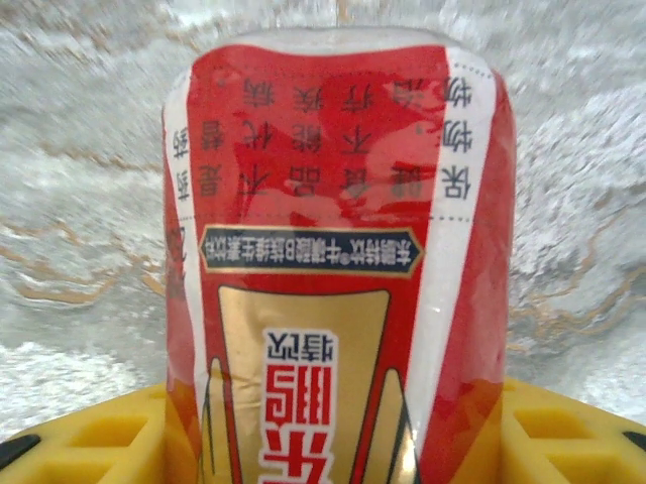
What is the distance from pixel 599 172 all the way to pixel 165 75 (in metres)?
0.164

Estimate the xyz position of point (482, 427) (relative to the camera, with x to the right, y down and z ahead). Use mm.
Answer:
(25, 29, 62)

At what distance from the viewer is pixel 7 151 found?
0.474 feet

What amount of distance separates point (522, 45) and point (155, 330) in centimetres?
17.0

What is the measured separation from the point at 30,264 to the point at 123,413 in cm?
9.6

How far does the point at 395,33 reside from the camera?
6.3cm

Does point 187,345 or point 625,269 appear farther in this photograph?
point 625,269

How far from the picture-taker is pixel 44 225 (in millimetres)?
139

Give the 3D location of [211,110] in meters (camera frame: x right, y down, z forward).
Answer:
(-0.017, -0.020, 0.061)

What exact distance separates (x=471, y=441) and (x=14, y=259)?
0.507 ft

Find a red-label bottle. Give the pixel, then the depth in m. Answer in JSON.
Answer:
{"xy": [333, 232], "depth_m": 0.058}

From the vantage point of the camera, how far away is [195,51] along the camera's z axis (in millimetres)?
150

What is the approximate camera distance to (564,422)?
0.229 feet

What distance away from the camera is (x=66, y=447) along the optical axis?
0.201 ft

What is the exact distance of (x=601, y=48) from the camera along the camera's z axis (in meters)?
0.149

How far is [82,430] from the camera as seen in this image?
0.068 m

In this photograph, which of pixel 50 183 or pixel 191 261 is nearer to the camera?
pixel 191 261

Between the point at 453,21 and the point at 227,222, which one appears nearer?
the point at 227,222
